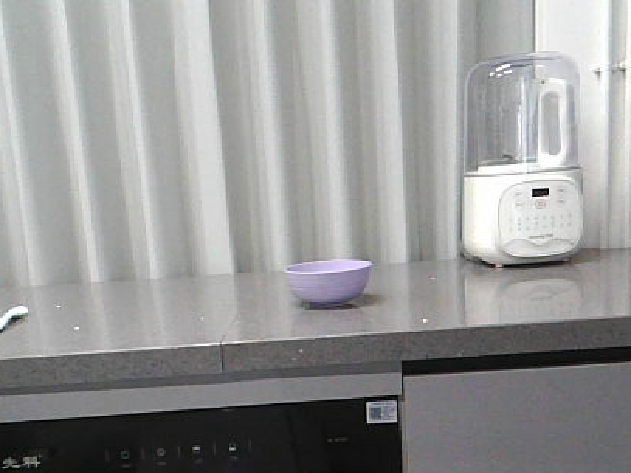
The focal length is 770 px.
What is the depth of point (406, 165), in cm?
151.6
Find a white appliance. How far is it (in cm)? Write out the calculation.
Pixel: (521, 189)
Endpoints: (522, 55), (522, 262)
Span in the image = 262 - 55 = 207 px
Actual span ≈ 35.8 cm
Distance from the camera = focal length · actual span / span in the image = 770 · 35.8 / 207 = 133.2 cm
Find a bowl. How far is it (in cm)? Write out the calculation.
Pixel: (332, 279)
Endpoints: (289, 282), (366, 282)
Span in the image = 366 - 289 = 77 px
Actual span ≈ 11.2 cm
Distance from the camera = focal length · actual span / span in the image = 770 · 11.2 / 77 = 112.0 cm
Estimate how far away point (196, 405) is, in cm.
98.1
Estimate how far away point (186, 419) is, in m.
0.989
